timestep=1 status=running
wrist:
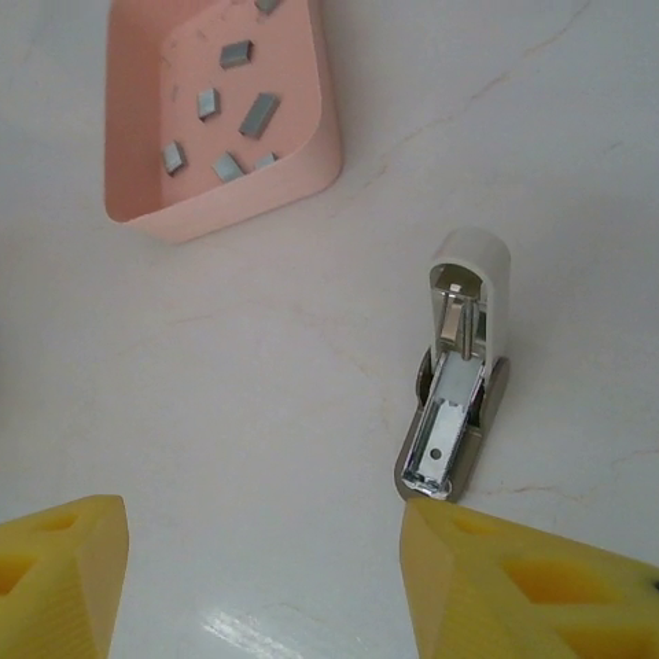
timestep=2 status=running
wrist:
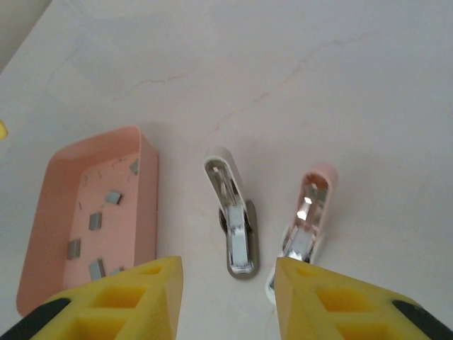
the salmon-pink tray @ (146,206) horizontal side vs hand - Left
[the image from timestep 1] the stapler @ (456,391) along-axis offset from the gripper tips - 10.0cm
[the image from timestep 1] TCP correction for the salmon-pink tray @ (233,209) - Left: 1.5cm and up: 0.3cm
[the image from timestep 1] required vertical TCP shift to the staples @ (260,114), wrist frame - Up: 4.4cm
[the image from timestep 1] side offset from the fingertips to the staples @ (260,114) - Left: 0.2cm
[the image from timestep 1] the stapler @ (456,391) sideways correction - Right: 7.2cm
